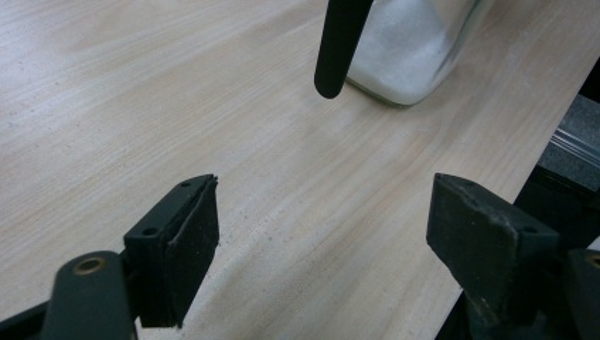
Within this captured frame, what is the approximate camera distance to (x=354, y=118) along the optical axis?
174 mm

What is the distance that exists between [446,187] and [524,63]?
191 millimetres

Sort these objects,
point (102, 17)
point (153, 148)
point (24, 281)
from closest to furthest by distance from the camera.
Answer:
1. point (24, 281)
2. point (153, 148)
3. point (102, 17)

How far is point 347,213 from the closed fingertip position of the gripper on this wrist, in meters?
0.03

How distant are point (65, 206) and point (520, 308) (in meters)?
0.16

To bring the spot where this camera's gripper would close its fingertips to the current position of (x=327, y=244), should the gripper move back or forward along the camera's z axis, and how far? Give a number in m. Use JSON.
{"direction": "forward", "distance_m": 0.019}

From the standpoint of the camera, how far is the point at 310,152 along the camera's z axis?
6.22 inches

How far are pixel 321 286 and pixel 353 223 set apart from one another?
0.104 ft

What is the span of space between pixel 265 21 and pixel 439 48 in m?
0.12

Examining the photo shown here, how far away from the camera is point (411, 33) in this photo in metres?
0.22

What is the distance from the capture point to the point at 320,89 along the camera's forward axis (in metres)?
0.15

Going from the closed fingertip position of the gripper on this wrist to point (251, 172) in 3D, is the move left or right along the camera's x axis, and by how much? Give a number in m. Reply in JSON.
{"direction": "left", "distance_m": 0.033}

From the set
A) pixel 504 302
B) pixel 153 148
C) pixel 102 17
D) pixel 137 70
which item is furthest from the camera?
pixel 102 17

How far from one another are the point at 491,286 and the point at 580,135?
140.2 cm

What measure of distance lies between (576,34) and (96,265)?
0.34 m

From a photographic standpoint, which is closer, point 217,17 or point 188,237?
point 188,237

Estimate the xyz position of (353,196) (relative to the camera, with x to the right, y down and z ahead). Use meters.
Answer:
(0.025, 0.012, 0.146)

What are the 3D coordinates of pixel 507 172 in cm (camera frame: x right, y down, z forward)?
(11.0, 0.1, 16.2)

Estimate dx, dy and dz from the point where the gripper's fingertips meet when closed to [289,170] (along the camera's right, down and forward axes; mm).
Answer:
(-15, -7, 37)

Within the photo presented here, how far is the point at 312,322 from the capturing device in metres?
0.12

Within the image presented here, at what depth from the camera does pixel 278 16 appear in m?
0.22

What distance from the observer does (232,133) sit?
160 millimetres

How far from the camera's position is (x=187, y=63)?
18.6cm

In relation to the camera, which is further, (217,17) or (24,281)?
(217,17)

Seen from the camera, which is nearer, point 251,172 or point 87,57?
point 251,172

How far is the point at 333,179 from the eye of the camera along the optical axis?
0.15 metres

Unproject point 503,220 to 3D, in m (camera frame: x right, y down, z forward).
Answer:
(0.046, 0.011, 0.069)
